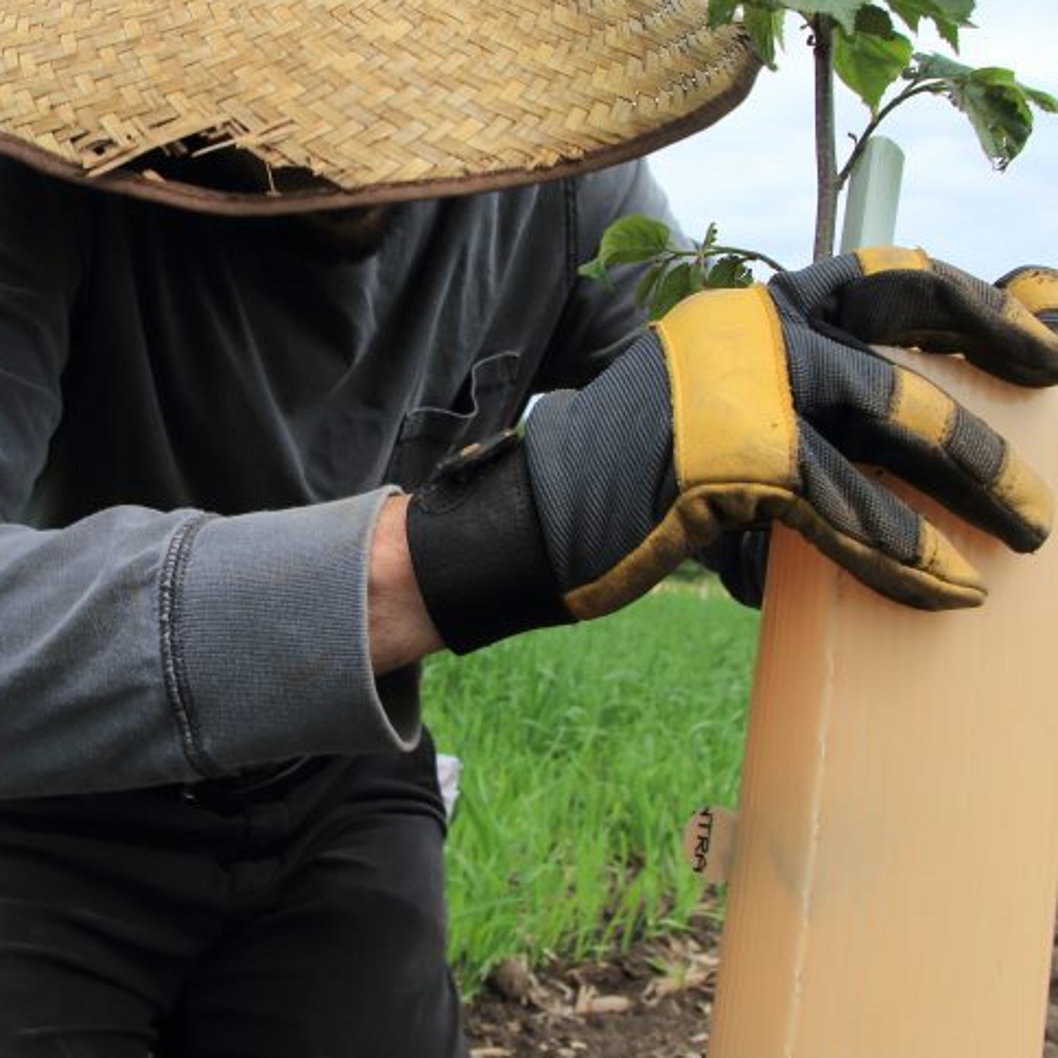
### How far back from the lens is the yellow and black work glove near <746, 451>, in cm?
58.5cm.

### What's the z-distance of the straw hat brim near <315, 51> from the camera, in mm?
That's 711mm.

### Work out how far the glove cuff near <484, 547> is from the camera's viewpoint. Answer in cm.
Maybe 61.9cm.

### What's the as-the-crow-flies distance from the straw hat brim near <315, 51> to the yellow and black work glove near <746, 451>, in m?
Best guess: 0.256m.

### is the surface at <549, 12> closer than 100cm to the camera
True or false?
True.

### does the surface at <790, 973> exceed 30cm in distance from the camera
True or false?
True.

